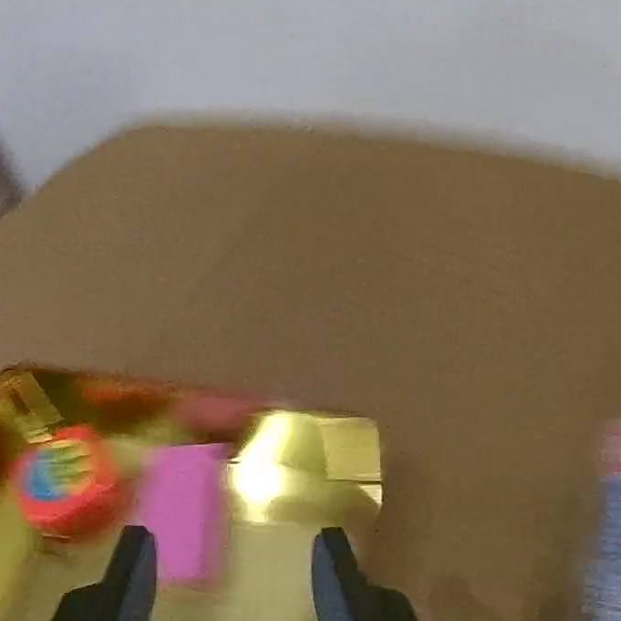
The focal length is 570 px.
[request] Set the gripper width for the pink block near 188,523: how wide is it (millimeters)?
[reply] I'd estimate 41mm.
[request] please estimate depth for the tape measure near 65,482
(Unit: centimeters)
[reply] I'd say 24.5cm.
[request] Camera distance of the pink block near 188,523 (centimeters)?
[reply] Roughly 23.1cm.
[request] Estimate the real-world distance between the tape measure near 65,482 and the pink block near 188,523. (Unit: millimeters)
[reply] Around 60mm, point to point.
